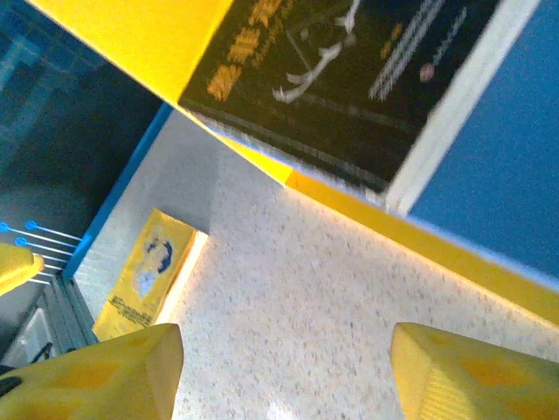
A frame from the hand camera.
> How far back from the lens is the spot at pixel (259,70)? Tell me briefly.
Approximately 22.8cm.
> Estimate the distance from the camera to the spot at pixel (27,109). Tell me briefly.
Looks like 57.1cm.
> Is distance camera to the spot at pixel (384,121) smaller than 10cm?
No.
